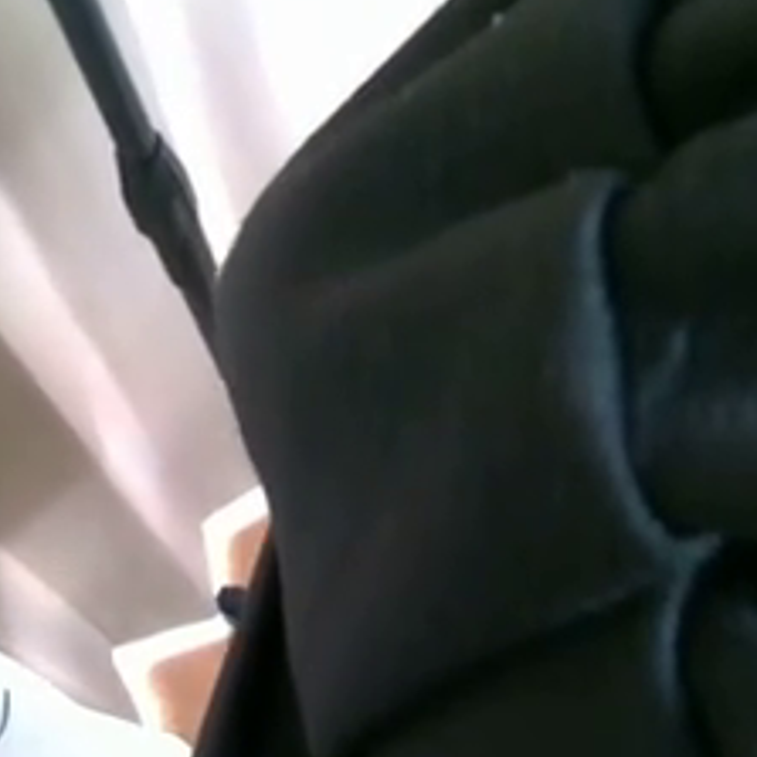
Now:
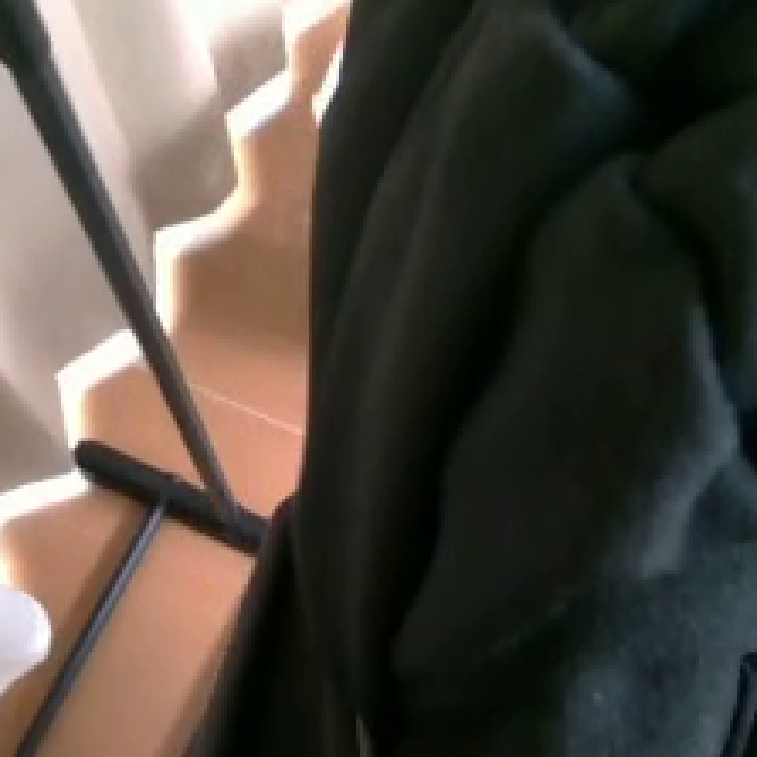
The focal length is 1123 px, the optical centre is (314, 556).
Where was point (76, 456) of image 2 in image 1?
[218, 601]
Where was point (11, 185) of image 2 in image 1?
[168, 358]
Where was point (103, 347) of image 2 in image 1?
[241, 500]
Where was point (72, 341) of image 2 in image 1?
[216, 494]
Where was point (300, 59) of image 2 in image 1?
hidden
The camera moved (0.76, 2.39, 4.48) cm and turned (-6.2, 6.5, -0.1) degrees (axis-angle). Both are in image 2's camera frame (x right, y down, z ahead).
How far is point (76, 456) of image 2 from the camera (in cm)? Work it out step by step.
Same point in image 1: (218, 601)
Lens distortion: small
With the camera's turn undone = (218, 601) rotated by (6.2, -6.5, 0.1) degrees = (87, 479)
Disparity in y = 479 - 456 = 23 px
Pixels from centre = 479 - 556 = -77 px
Depth = (focal length * move down - pixels from centre * move ahead) / disparity = (1123 * 2.39 - (-77) * 4.48) / 23 = (2683.97 - (-344.96)) / 23 = 3028.93 / 23 = 131.7 cm
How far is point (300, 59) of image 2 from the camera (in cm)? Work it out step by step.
Same point in image 1: hidden, so can't triangulate
Estimated depth: about 148.6 cm
